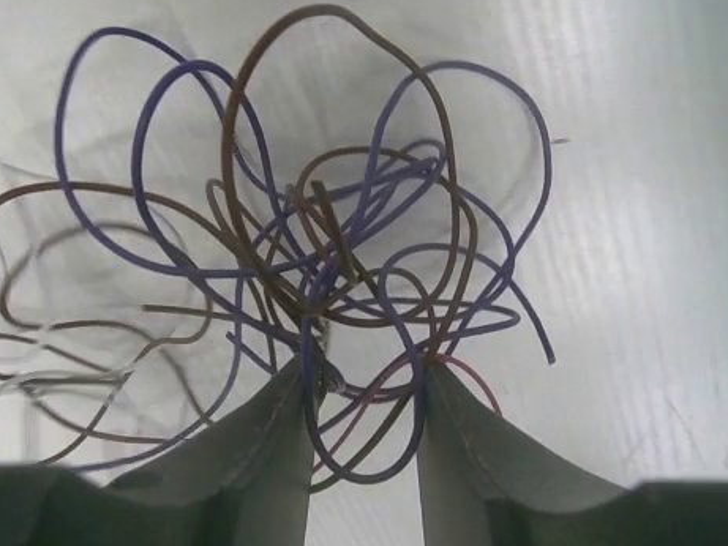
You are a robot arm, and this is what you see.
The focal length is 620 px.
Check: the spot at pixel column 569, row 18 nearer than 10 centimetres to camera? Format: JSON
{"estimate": false}

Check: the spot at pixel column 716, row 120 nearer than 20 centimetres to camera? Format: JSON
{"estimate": true}

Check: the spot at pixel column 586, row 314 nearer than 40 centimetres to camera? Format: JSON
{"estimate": true}

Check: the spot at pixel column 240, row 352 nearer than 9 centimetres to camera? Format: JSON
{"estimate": false}

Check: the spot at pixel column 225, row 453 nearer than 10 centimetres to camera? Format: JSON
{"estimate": true}

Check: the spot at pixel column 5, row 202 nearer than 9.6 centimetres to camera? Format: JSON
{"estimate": false}

